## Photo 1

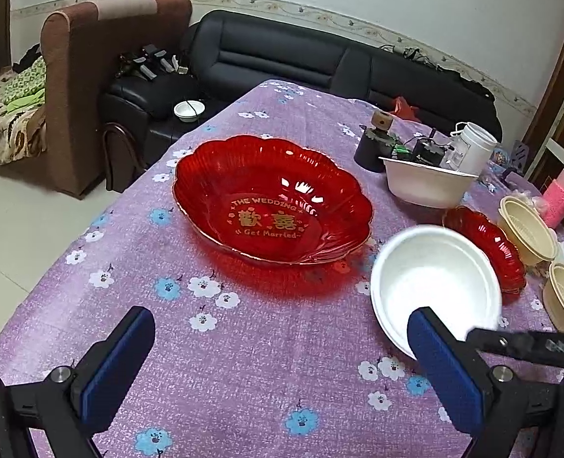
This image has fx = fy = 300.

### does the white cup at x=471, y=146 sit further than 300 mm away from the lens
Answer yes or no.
yes

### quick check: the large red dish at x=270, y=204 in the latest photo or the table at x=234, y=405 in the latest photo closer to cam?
the table

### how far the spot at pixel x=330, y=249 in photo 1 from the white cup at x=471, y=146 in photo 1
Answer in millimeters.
459 mm

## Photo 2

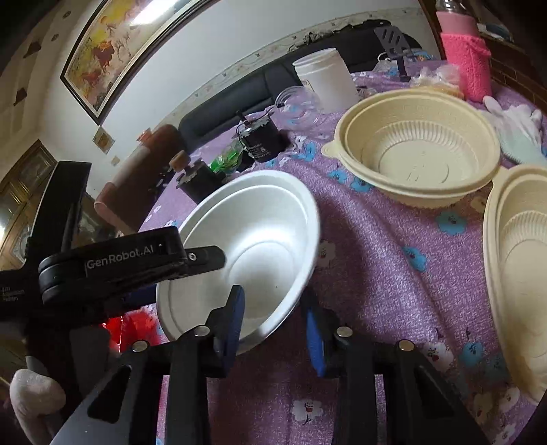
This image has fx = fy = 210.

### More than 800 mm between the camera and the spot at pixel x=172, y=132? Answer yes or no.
yes

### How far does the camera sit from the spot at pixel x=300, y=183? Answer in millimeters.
138 mm

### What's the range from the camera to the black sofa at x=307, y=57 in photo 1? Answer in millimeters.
1348 mm

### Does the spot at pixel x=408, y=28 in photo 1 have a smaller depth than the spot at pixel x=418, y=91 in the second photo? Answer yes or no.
no

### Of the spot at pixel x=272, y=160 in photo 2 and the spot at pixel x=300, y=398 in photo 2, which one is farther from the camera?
the spot at pixel x=272, y=160 in photo 2

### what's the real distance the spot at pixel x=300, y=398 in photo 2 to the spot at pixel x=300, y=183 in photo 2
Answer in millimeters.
143 mm

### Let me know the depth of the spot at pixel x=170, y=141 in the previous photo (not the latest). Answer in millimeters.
1123 mm

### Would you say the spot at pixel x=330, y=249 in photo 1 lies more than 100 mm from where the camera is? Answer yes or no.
yes

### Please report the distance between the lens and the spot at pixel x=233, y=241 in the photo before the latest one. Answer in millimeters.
289 mm

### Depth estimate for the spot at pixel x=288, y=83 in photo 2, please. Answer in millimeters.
1014 mm

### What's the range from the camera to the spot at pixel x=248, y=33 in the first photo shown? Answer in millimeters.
1324 mm

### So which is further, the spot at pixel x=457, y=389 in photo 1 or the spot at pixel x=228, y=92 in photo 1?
the spot at pixel x=228, y=92 in photo 1

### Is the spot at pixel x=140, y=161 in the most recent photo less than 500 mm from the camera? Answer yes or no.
no

